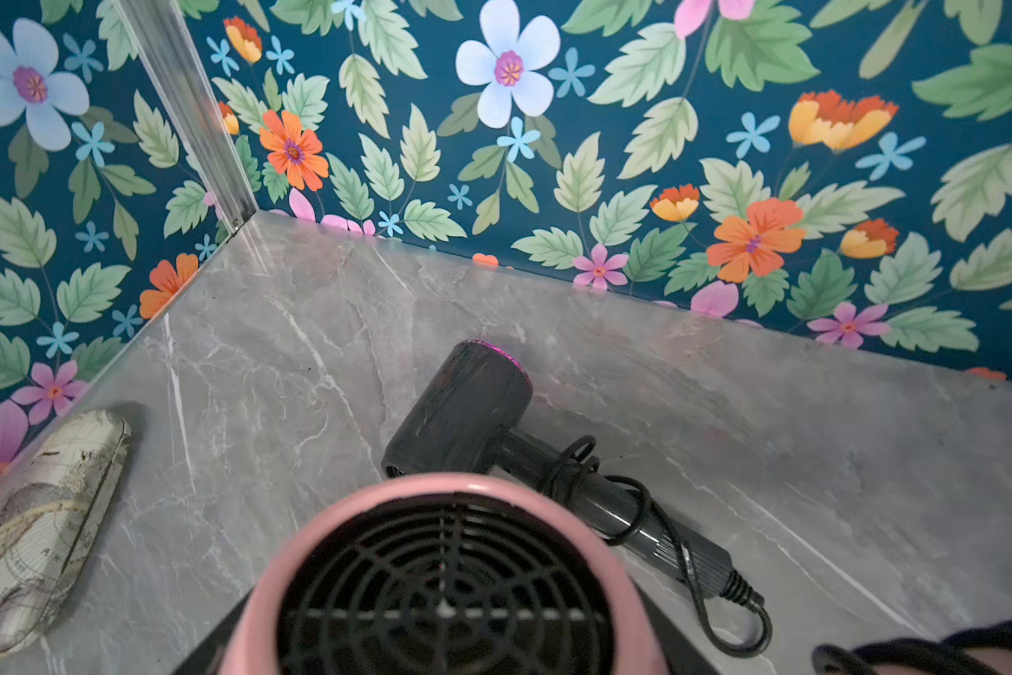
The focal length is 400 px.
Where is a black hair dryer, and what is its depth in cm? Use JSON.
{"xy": [457, 432], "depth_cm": 28.3}
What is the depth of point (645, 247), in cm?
41.3
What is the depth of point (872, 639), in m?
0.267
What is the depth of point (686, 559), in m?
0.262
